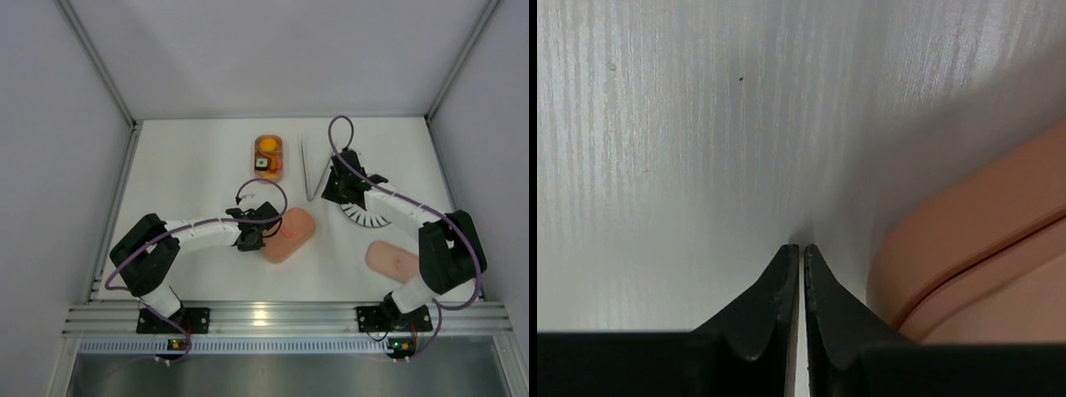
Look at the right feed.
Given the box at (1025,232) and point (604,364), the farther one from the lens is the box at (1025,232).
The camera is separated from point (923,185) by 5.5 inches.
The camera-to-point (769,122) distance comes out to 5.2 inches.
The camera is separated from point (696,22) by 4.8 inches.
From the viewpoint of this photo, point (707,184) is 5.6 inches away.
